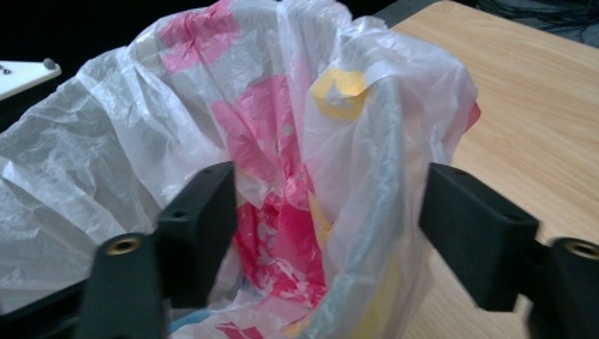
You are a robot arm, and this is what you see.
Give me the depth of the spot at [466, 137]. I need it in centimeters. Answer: 37.4 centimeters.
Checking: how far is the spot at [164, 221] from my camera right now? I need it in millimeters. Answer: 67 millimeters.
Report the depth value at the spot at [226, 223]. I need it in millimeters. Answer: 90 millimeters.
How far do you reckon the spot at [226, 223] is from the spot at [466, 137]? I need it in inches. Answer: 14.5 inches.
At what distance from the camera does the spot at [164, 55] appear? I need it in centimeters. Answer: 18.5 centimeters.
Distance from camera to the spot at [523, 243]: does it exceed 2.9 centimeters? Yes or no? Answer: Yes.
